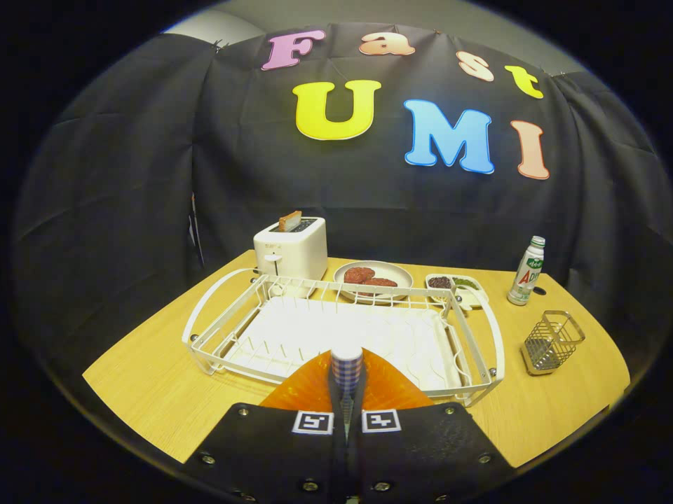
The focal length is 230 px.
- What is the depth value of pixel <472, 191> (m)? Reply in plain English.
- Roughly 0.737 metres from the viewpoint.
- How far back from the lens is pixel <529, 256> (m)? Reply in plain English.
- Looks like 0.426 metres.
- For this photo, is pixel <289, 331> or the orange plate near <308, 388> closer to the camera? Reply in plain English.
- The orange plate near <308, 388>.
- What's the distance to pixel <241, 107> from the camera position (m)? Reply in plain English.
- Roughly 0.693 metres from the viewpoint.
